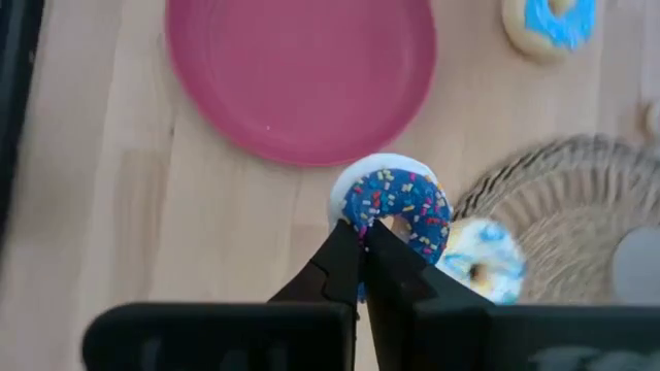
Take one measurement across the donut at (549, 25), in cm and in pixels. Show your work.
Real size ≈ 7.3 cm
Opposite edges: (505, 30), (592, 30)
Size in pixels = 592 - 505 = 87 px
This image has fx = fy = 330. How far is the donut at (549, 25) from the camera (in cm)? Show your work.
Depth = focal length · real size / size in pixels = 330 · 7.3 / 87 = 27.7 cm
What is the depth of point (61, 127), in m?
0.23
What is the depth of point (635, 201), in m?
0.32
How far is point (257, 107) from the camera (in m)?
0.25
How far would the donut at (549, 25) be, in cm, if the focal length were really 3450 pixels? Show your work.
Depth = focal length · real size / size in pixels = 3450 · 7.3 / 87 = 289.5 cm
